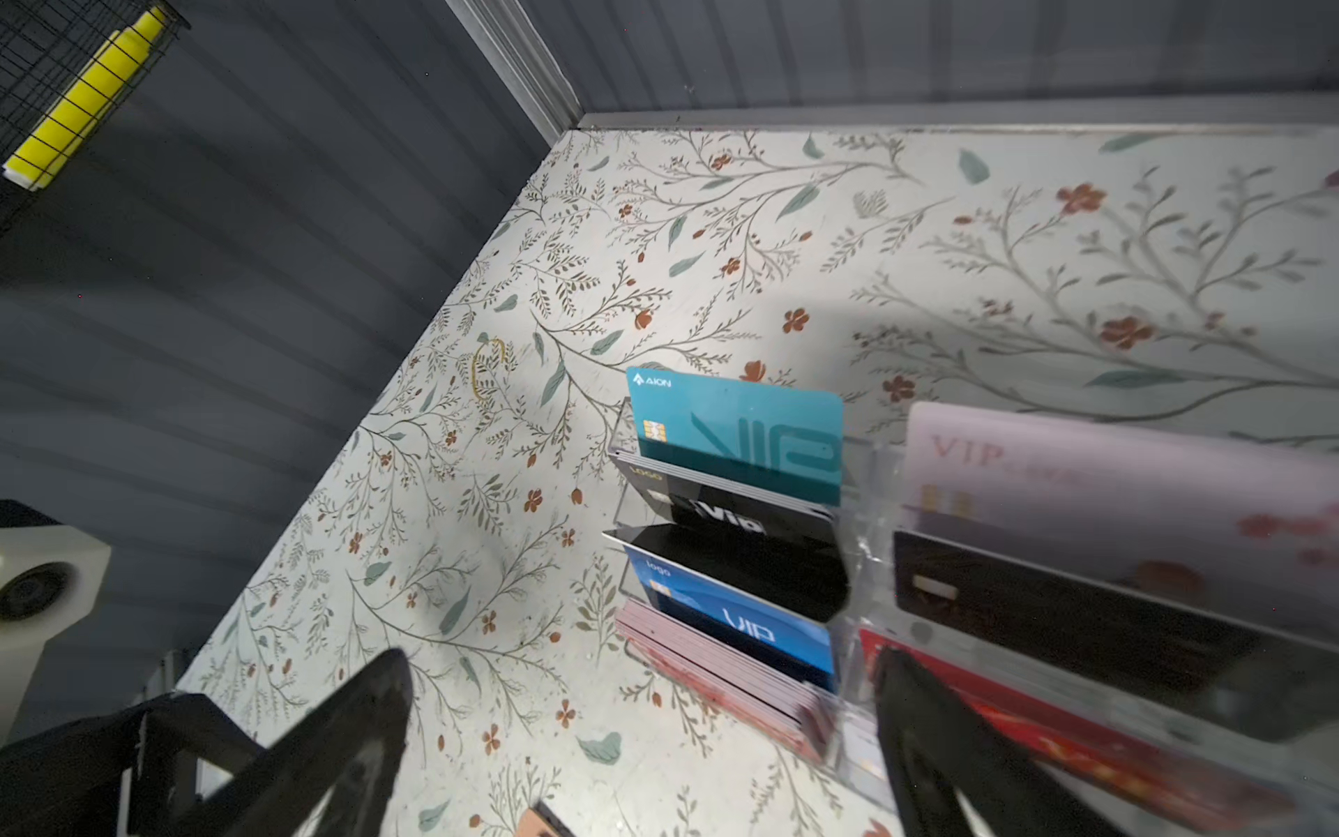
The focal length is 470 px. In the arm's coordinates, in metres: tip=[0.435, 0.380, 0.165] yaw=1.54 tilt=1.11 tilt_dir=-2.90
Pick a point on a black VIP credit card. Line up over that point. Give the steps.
Black VIP credit card: pixel (704, 507)
Where the gripper would land: (772, 698)
Offset right in the picture ≈ -0.011 m
Offset up in the picture ≈ 0.061 m
Picture right, in the arm's axes = (cos(yaw), sin(yaw)) = (cos(1.54), sin(1.54)) = (0.031, 1.000)
Picture up, in the arm's axes = (-sin(yaw), cos(yaw)) = (-1.000, 0.031)
Move = offset right · picture right + offset up · picture up = -0.011 · (0.031, 1.000) + 0.061 · (-1.000, 0.031) = (-0.061, -0.009) m
Target = tip + move = (0.435, 0.380) + (-0.061, -0.009) = (0.374, 0.371) m
Length of the move = √((-0.061)² + (-0.009)²) = 0.062 m
Lined up before moving (within 0.02 m)? 0.062 ≥ 0.02, so no
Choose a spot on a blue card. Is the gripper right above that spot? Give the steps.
Blue card: pixel (755, 434)
Where the gripper would land: (772, 698)
Offset right in the picture ≈ 0.018 m, ignoring height (the point only appears left of the landing spot because of the viewpoint)
Offset up in the picture ≈ 0.075 m
Picture right, in the arm's axes = (cos(yaw), sin(yaw)) = (cos(1.54), sin(1.54)) = (0.031, 1.000)
Picture up, in the arm's axes = (-sin(yaw), cos(yaw)) = (-1.000, 0.031)
Move = offset right · picture right + offset up · picture up = 0.018 · (0.031, 1.000) + 0.075 · (-1.000, 0.031) = (-0.074, 0.020) m
Target = tip + move = (0.435, 0.380) + (-0.074, 0.020) = (0.361, 0.400) m
Length of the move = √((-0.074)² + 0.020²) = 0.077 m
Lined up (within 0.02 m)? 0.077 ≥ 0.02, so no
